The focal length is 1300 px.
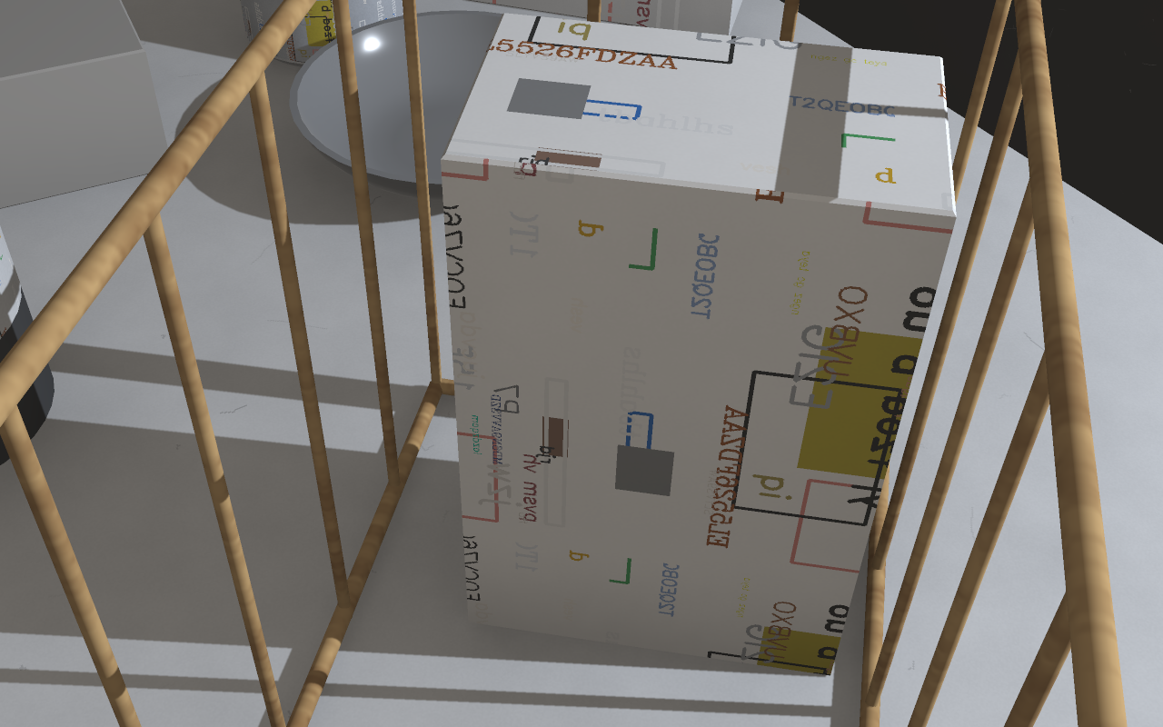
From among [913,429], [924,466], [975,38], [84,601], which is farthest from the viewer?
[975,38]

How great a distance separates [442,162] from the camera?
25.4cm

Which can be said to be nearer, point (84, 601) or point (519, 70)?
point (84, 601)

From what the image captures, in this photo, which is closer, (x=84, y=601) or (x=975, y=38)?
(x=84, y=601)

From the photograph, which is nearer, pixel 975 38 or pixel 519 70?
pixel 519 70

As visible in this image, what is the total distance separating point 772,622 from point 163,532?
0.585ft

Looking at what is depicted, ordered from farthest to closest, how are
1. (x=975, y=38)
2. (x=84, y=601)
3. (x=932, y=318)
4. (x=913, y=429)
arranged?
1. (x=975, y=38)
2. (x=932, y=318)
3. (x=913, y=429)
4. (x=84, y=601)

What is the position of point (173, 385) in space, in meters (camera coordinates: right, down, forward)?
(-0.134, 0.007, 0.424)

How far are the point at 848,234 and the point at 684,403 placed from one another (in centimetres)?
5.8

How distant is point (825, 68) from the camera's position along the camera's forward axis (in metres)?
0.281

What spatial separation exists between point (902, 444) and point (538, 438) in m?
0.157

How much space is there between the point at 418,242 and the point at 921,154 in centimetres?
25.9

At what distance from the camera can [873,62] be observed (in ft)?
0.929

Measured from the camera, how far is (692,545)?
0.321 meters

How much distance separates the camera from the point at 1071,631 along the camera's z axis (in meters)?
0.152

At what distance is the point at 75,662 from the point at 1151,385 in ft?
1.136

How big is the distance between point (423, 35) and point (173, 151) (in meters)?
0.354

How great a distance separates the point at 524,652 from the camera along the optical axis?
0.352 meters

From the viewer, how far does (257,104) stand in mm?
246

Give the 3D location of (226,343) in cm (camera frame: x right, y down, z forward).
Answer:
(-12.0, -0.7, 44.0)

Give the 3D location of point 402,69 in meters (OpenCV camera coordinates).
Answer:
(-0.076, -0.125, 0.550)

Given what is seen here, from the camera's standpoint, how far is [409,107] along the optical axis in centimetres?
54.2

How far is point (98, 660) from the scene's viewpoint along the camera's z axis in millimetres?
216
